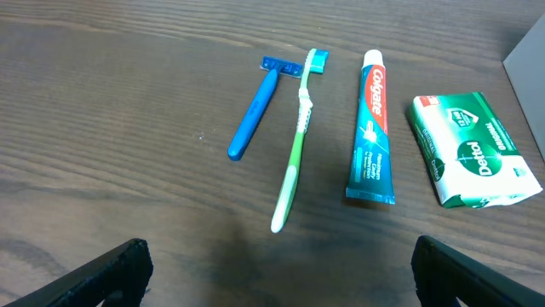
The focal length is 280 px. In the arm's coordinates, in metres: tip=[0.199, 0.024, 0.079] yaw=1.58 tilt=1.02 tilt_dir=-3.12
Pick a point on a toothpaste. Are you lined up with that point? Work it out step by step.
Toothpaste: at (370, 187)
Spot straight below the gripper: (275, 286)
Offset right in the image: about 0.067 m
Offset up in the image: about 0.063 m
Image right, in the arm's axes = (cos(yaw), sin(yaw)) = (cos(1.58), sin(1.58)) = (-0.009, 1.000)
Image up, in the arm's axes = (-sin(yaw), cos(yaw)) = (-1.000, -0.009)
Move = offset right * image right + offset up * image up = 0.067 * (-0.009, 1.000) + 0.063 * (-1.000, -0.009) = (-0.064, 0.066) m
New position = tip + move = (0.199, 0.024) + (-0.064, 0.066) = (0.135, 0.090) m
Length of the move = sqrt((-0.064)^2 + 0.066^2) = 0.092 m
Lined up (within 0.02 m)? 0.092 >= 0.02, so no
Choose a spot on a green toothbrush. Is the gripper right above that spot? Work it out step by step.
Green toothbrush: at (317, 58)
Spot straight below the gripper: (275, 286)
Offset right in the image: about 0.040 m
Offset up in the image: about 0.198 m
Image right, in the arm's axes = (cos(yaw), sin(yaw)) = (cos(1.58), sin(1.58)) = (-0.009, 1.000)
Image up, in the arm's axes = (-sin(yaw), cos(yaw)) = (-1.000, -0.009)
Move = offset right * image right + offset up * image up = 0.040 * (-0.009, 1.000) + 0.198 * (-1.000, -0.009) = (-0.198, 0.038) m
New position = tip + move = (0.199, 0.024) + (-0.198, 0.038) = (0.001, 0.062) m
Length of the move = sqrt((-0.198)^2 + 0.038^2) = 0.202 m
Lined up (within 0.02 m)? 0.202 >= 0.02, so no
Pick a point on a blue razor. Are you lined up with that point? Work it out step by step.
Blue razor: at (278, 66)
Spot straight below the gripper: (275, 286)
Offset right in the image: about 0.003 m
Offset up in the image: about 0.190 m
Image right, in the arm's axes = (cos(yaw), sin(yaw)) = (cos(1.58), sin(1.58)) = (-0.009, 1.000)
Image up, in the arm's axes = (-sin(yaw), cos(yaw)) = (-1.000, -0.009)
Move = offset right * image right + offset up * image up = 0.003 * (-0.009, 1.000) + 0.190 * (-1.000, -0.009) = (-0.190, 0.001) m
New position = tip + move = (0.199, 0.024) + (-0.190, 0.001) = (0.009, 0.025) m
Length of the move = sqrt((-0.190)^2 + 0.001^2) = 0.190 m
Lined up (within 0.02 m)? 0.190 >= 0.02, so no
